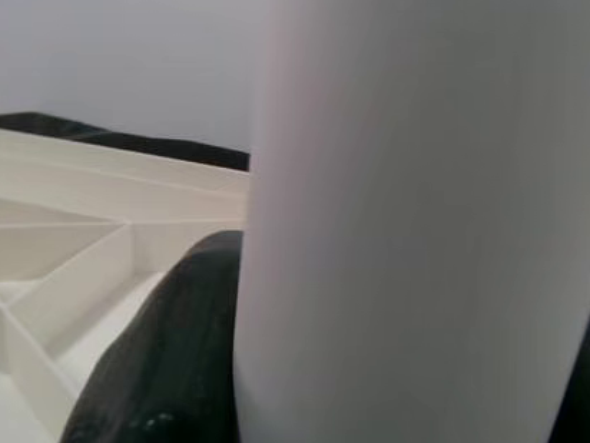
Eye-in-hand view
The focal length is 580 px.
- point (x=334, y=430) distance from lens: 0.055 m
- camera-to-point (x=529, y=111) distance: 0.059 m
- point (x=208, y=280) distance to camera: 0.066 m
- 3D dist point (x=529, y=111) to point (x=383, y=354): 0.029 m
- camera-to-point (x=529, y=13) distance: 0.056 m
